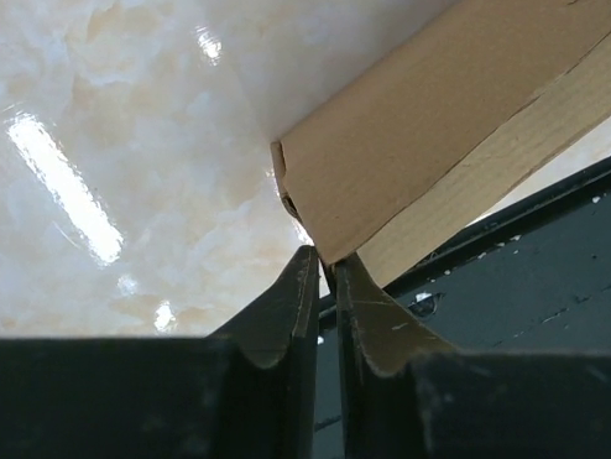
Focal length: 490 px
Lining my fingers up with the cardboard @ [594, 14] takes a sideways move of 9 cm to the right.
